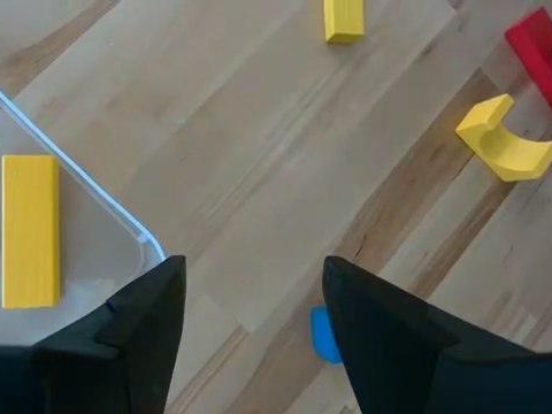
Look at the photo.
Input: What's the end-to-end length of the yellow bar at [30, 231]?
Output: 3.6 inches, roughly.
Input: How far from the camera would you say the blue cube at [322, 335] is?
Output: 10.2 inches from the camera.
